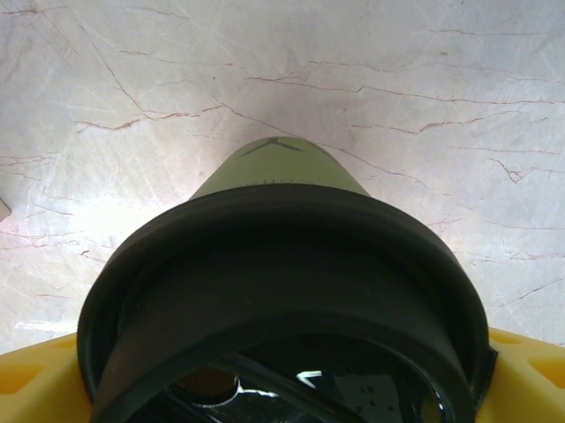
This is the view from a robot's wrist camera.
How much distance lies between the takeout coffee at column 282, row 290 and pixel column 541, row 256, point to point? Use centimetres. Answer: 20.3 centimetres
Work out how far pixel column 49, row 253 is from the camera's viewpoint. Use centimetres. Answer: 18.9 centimetres
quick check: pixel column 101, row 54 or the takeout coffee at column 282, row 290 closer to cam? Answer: the takeout coffee at column 282, row 290
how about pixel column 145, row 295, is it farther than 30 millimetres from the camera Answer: yes
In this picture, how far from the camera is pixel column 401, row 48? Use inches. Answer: 5.7 inches
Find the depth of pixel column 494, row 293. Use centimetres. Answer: 20.2 centimetres
